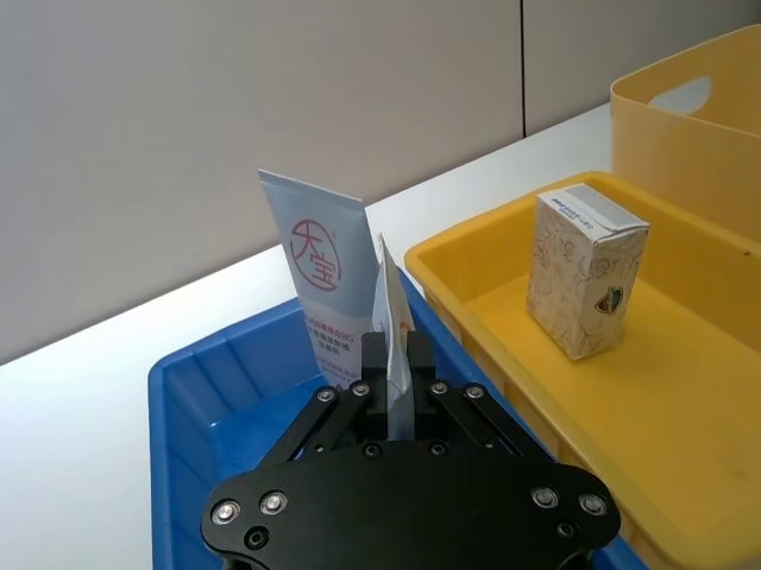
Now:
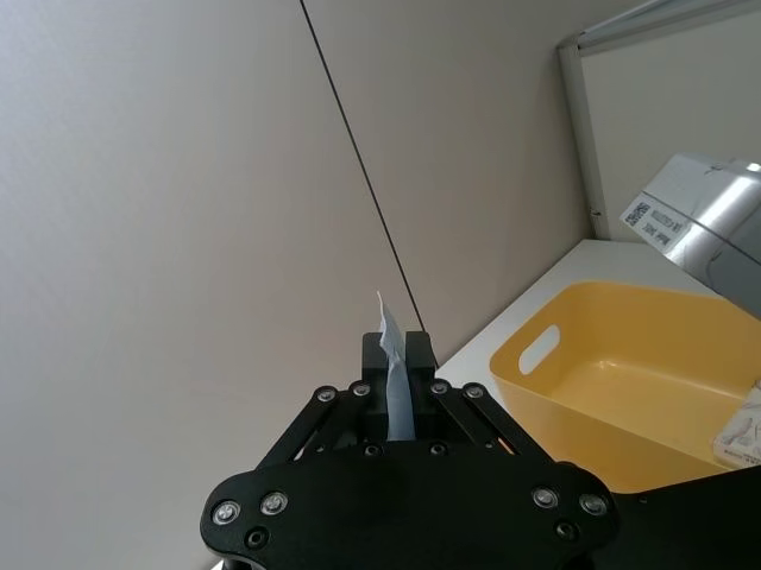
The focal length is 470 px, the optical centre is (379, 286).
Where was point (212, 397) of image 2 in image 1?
[264, 62]
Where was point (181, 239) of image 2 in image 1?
out of view
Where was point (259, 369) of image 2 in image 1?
[324, 50]
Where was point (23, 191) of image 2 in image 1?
out of view
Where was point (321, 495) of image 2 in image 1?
on the gripper
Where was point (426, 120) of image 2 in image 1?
out of view
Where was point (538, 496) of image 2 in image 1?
on the gripper
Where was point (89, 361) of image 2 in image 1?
out of view
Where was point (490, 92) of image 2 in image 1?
out of view
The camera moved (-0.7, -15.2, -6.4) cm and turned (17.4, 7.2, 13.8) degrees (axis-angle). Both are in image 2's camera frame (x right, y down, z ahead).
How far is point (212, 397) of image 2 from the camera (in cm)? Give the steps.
Same point in image 1: (264, 62)
Lens distortion: small
Corrected for the turn = (264, 62) rotated by (-17.4, -7.2, -13.8) degrees = (179, 251)
Parallax in y = 251 - 397 = -146 px
Pixels from centre = 251 - 286 = -35 px
Depth = (focal length × move down - pixels from centre × move ahead) / parallax = (470 × (-15.2) - (-35) × (-6.4)) / (-146) = (-7144 - 224) / (-146) = -7368 / (-146) = 50.5 cm
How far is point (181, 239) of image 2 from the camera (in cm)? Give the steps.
Same point in image 1: out of view, so can't triangulate
Estimated depth ≈ 45.7 cm
